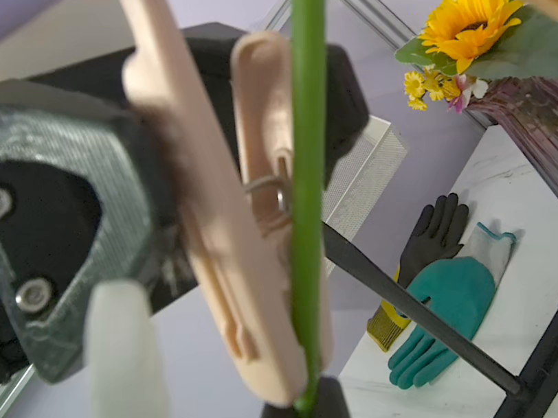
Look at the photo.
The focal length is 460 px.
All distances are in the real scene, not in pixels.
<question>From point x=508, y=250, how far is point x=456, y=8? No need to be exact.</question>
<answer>0.32 metres</answer>
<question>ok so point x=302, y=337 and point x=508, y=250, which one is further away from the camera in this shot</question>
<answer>Point x=508, y=250</answer>
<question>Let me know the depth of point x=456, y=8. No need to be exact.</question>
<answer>0.35 metres</answer>
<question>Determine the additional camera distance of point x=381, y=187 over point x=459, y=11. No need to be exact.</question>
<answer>0.29 metres</answer>
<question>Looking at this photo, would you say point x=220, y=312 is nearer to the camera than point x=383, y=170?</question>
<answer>Yes</answer>
